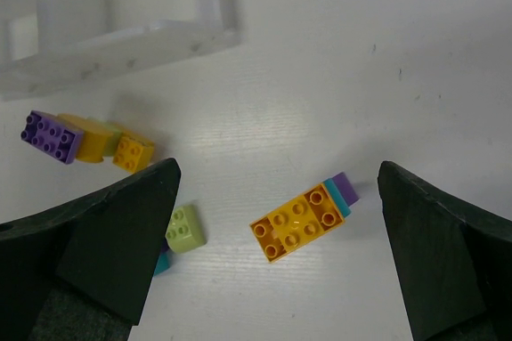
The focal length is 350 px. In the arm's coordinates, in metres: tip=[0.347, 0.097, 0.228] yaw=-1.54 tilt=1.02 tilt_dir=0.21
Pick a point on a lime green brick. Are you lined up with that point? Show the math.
Lime green brick: pixel (184, 234)
Spot straight below the gripper: (346, 168)
Offset right in the picture ≈ -0.169 m
Offset up in the picture ≈ -0.070 m
Picture right, in the arm's axes = (cos(yaw), sin(yaw)) = (cos(-1.54), sin(-1.54)) = (0.031, -1.000)
Picture up, in the arm's axes = (-sin(yaw), cos(yaw)) = (1.000, 0.031)
Move = offset right · picture right + offset up · picture up = -0.169 · (0.031, -1.000) + (-0.070) · (1.000, 0.031) = (-0.075, 0.167) m
New position = tip + move = (0.347, 0.097) + (-0.075, 0.167) = (0.272, 0.264) m
Distance to move = √((-0.075)² + 0.167²) = 0.183 m
Lined up (within 0.02 m)? 0.183 ≥ 0.02, so no
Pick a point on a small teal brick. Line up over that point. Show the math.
Small teal brick: pixel (337, 196)
Spot straight below the gripper: (346, 168)
Offset right in the picture ≈ 0.006 m, ignoring height (the point only appears left of the landing spot because of the viewpoint)
Offset up in the picture ≈ -0.020 m
Picture right, in the arm's axes = (cos(yaw), sin(yaw)) = (cos(-1.54), sin(-1.54)) = (0.031, -1.000)
Picture up, in the arm's axes = (-sin(yaw), cos(yaw)) = (1.000, 0.031)
Move = offset right · picture right + offset up · picture up = 0.006 · (0.031, -1.000) + (-0.020) · (1.000, 0.031) = (-0.020, -0.007) m
New position = tip + move = (0.347, 0.097) + (-0.020, -0.007) = (0.327, 0.090) m
Distance to move = √((-0.020)² + (-0.007)²) = 0.021 m
Already lined up (within 0.02 m)? 0.021 ≥ 0.02, so no
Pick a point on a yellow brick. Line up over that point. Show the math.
Yellow brick: pixel (311, 215)
Spot straight below the gripper: (346, 168)
Offset right in the picture ≈ -0.009 m
Offset up in the picture ≈ -0.033 m
Picture right, in the arm's axes = (cos(yaw), sin(yaw)) = (cos(-1.54), sin(-1.54)) = (0.031, -1.000)
Picture up, in the arm's axes = (-sin(yaw), cos(yaw)) = (1.000, 0.031)
Move = offset right · picture right + offset up · picture up = -0.009 · (0.031, -1.000) + (-0.033) · (1.000, 0.031) = (-0.033, 0.008) m
New position = tip + move = (0.347, 0.097) + (-0.033, 0.008) = (0.314, 0.105) m
Distance to move = √((-0.033)² + 0.008²) = 0.034 m
Already lined up (within 0.02 m)? 0.034 ≥ 0.02, so no
